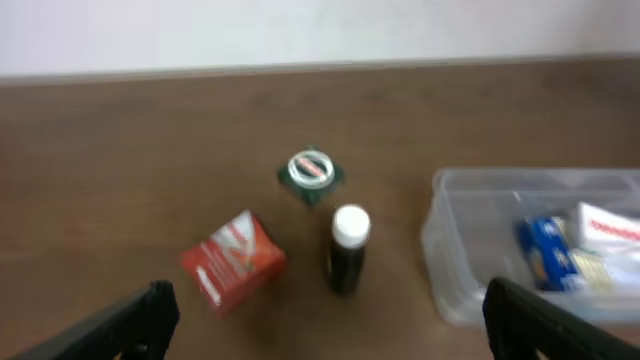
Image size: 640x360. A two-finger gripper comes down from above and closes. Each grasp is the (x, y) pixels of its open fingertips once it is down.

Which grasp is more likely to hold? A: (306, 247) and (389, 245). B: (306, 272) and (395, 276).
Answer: A

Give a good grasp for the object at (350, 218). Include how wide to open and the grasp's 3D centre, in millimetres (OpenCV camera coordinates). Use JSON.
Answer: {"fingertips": [[318, 243], [377, 242]], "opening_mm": 52, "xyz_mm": [22, 55, 288]}

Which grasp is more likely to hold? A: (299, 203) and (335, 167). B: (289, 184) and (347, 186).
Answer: A

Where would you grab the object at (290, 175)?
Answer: [[292, 198], [345, 176]]

